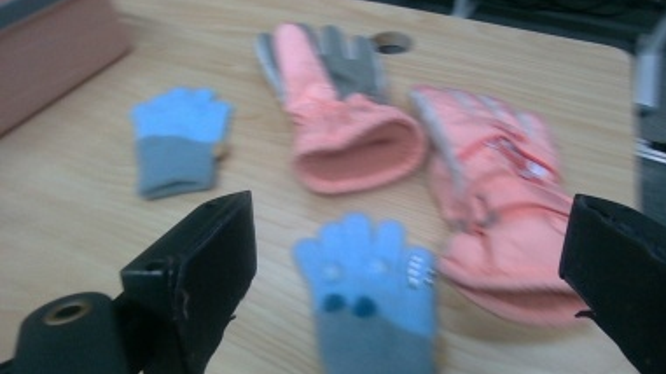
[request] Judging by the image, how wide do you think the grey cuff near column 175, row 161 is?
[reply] Probably around 5.8 centimetres.
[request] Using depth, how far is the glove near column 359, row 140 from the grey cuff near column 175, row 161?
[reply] Estimated: 14.7 centimetres.
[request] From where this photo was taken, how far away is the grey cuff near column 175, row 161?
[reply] It's 29.2 centimetres away.
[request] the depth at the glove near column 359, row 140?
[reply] Approximately 26.0 centimetres.
